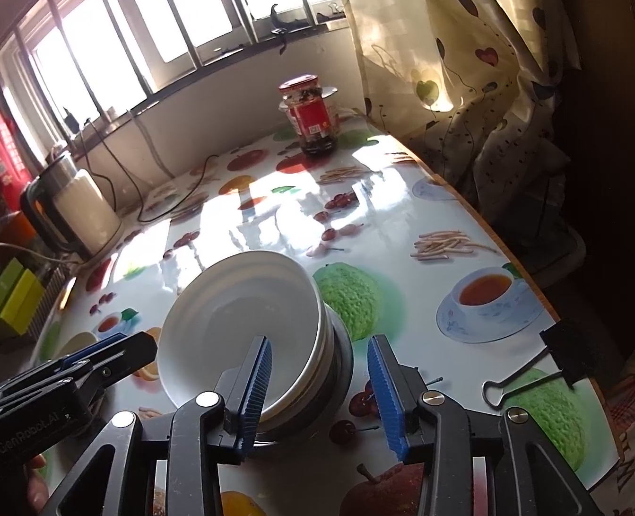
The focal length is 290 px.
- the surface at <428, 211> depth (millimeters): 299
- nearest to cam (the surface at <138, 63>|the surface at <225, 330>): surface at <225, 330>
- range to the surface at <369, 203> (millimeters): 340
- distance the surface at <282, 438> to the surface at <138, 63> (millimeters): 777
